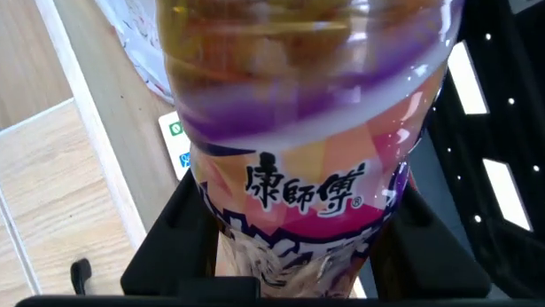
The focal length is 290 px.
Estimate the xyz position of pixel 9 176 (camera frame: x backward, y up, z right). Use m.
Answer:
(-0.320, -0.025, -0.292)

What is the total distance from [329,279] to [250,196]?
4.0 cm

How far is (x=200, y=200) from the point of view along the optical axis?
0.089 metres

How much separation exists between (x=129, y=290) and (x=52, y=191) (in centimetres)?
32.0

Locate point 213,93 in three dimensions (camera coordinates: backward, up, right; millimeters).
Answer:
(-60, 12, -12)

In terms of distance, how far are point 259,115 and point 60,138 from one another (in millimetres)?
330

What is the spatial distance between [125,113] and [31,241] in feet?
0.574

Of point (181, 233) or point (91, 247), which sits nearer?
point (181, 233)

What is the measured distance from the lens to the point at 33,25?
2.868 ft

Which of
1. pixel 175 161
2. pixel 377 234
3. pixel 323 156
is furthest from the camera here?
pixel 175 161

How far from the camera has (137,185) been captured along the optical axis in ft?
1.056

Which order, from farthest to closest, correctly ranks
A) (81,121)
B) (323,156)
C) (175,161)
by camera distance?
(175,161), (81,121), (323,156)

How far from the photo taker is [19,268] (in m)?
0.327

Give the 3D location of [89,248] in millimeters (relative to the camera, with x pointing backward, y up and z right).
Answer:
(-309, -102, -196)

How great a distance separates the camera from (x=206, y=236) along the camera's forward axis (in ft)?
0.267

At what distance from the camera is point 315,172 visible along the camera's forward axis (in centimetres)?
6.4

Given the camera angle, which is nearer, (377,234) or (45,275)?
(377,234)

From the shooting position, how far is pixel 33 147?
1.022ft

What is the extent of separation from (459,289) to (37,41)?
1.168m

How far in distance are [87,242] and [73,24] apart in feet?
0.776

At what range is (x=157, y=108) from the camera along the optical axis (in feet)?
1.394

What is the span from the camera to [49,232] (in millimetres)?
316

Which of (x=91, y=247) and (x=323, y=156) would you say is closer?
(x=323, y=156)
